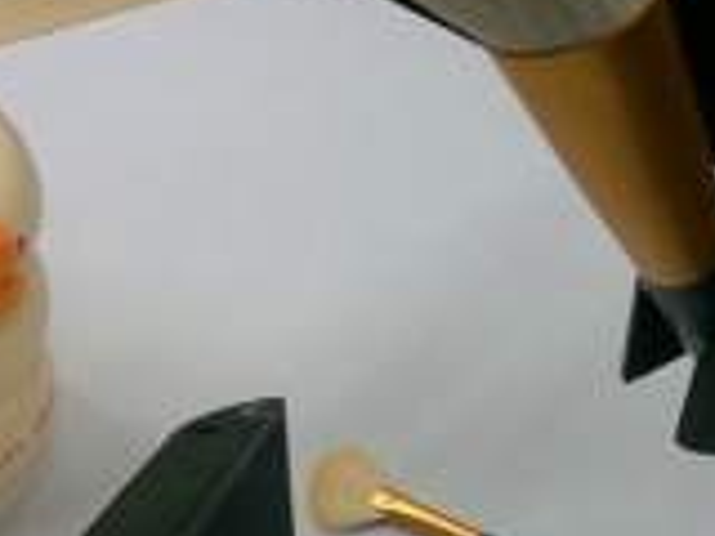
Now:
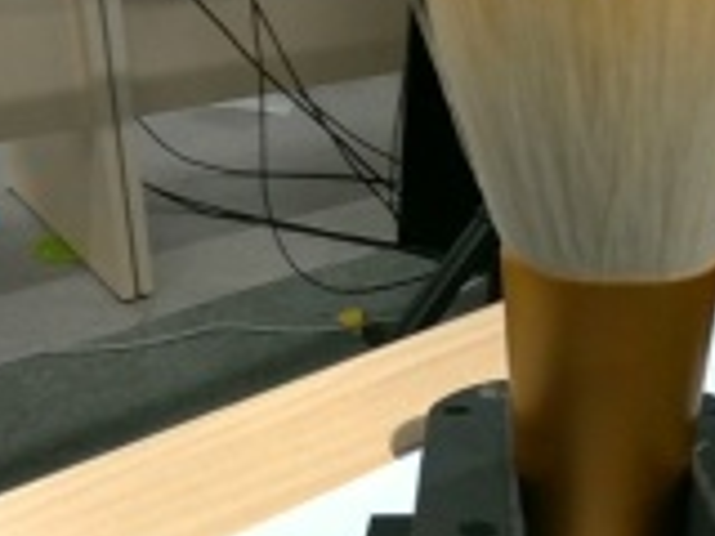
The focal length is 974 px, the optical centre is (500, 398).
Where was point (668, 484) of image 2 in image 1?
on the gripper
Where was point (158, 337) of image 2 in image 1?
out of view
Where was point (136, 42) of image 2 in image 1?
out of view
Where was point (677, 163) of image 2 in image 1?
moved
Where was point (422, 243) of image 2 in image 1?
hidden
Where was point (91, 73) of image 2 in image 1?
out of view
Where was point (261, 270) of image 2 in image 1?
out of view
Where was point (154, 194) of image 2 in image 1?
out of view
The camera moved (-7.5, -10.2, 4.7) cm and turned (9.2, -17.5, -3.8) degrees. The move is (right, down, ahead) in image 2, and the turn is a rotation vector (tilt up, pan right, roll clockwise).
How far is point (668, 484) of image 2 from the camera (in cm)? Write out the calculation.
Match in image 1: it moves with the camera, so can't triangulate
Depth by eye ≈ 8.7 cm
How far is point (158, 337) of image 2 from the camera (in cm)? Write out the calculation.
Match in image 1: out of view, so can't triangulate
Depth by eye ≈ 166.5 cm
